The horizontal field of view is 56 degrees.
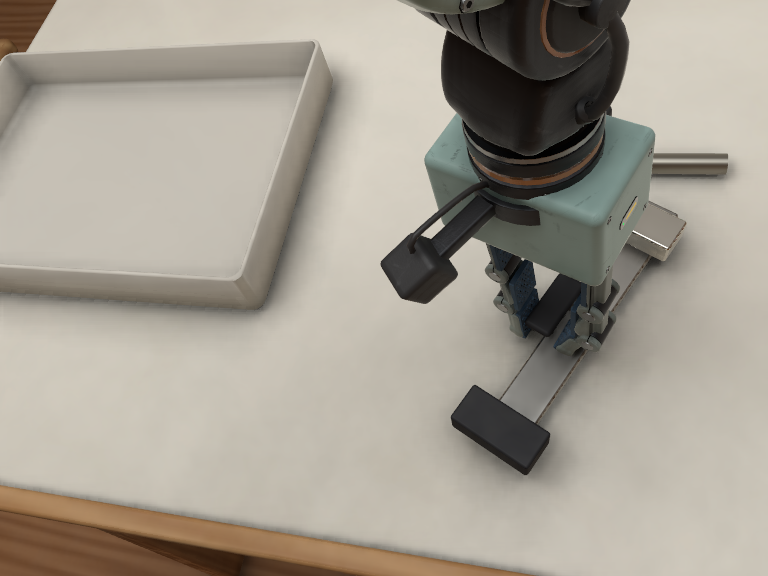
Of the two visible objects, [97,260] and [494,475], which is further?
[97,260]

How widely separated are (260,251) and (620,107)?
322mm

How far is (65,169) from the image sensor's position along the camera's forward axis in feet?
2.368

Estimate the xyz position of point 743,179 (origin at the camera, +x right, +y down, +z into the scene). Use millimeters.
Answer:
(271, -82, 547)

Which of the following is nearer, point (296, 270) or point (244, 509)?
point (244, 509)

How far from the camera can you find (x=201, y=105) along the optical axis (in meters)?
0.724

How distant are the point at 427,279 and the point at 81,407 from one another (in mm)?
373

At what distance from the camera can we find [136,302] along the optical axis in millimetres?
620

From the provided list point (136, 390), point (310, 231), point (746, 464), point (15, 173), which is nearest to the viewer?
point (746, 464)

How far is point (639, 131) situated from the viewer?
0.332 metres

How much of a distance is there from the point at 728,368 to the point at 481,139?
269 millimetres

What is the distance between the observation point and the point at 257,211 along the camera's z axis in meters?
0.636

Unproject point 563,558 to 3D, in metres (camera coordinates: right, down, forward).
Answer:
(0.109, 0.165, 0.442)

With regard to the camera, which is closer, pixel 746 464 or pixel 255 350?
pixel 746 464

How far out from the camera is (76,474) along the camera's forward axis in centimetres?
54.8

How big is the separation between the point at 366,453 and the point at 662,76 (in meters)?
0.401

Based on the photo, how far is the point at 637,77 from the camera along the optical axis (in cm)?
62.1

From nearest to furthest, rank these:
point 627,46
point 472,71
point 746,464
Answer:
point 627,46 → point 472,71 → point 746,464

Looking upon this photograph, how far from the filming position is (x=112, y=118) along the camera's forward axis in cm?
74.5

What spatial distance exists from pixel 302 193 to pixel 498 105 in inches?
14.55

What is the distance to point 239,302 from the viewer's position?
0.575 metres

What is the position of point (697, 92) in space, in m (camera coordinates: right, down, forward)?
(0.258, -0.161, 0.598)

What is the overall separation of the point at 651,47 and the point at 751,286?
9.77 inches
